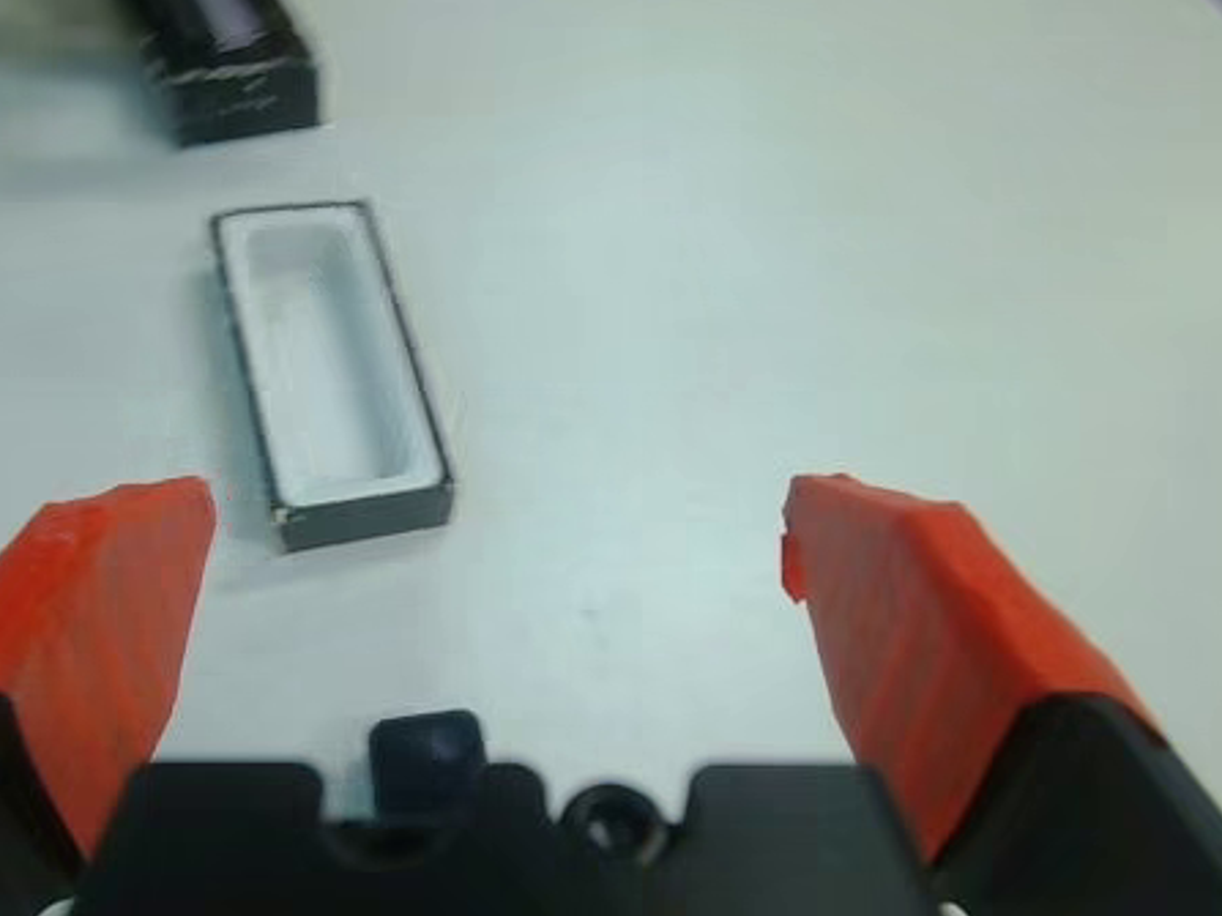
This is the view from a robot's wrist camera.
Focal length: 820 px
the shallow white-lined rectangular box near (326, 403) width across (mm)	47
